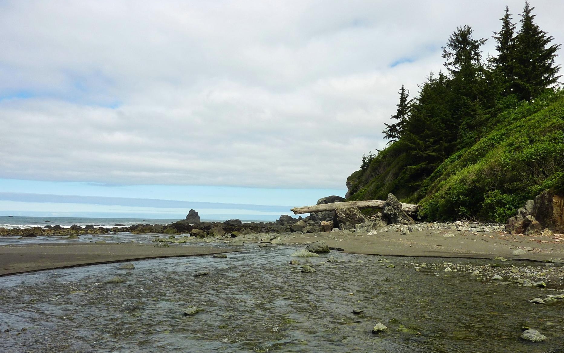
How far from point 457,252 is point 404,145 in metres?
27.5

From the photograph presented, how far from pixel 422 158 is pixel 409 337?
102 ft

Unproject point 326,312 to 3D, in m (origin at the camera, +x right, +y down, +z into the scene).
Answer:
(0.73, 2.22, 5.37)

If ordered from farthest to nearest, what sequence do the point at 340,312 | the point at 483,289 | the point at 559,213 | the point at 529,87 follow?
the point at 529,87 > the point at 559,213 > the point at 483,289 > the point at 340,312

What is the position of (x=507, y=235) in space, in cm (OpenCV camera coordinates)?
(936, 243, 1355)

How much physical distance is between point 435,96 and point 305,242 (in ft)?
83.8

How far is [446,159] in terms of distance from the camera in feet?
89.4

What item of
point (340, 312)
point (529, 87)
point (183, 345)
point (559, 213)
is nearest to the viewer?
point (183, 345)

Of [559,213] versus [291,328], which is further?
[559,213]

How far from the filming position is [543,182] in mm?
14756

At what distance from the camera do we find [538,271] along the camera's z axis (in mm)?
8129

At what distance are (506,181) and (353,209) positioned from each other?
388 inches

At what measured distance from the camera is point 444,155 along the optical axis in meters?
29.6

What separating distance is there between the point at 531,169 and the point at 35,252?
2302 centimetres

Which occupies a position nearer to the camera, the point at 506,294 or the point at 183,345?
the point at 183,345

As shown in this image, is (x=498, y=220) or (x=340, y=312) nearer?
(x=340, y=312)

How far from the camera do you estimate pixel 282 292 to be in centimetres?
685

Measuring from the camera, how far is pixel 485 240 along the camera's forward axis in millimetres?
12957

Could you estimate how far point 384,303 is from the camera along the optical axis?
5820 millimetres

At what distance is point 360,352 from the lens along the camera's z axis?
149 inches

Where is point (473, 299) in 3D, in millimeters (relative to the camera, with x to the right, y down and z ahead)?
(3436, 2209, 5879)

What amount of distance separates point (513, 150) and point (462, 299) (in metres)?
16.3

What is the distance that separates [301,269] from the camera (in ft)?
31.1
